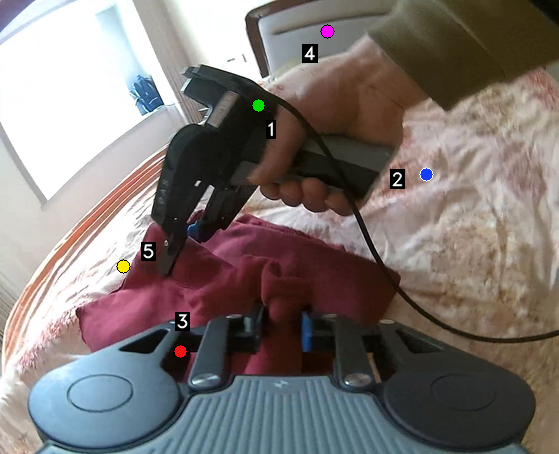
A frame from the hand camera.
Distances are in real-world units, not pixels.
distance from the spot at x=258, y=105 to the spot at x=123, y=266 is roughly 30.2 cm
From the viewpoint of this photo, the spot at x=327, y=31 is 106.5 cm away.
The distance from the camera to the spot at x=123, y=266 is 32.2 cm.
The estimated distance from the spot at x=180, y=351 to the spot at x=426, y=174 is 30.4 cm.
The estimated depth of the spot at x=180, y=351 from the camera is 8.0 cm.
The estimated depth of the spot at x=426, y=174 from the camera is 27.4 cm.
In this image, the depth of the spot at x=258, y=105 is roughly 14.7 cm.
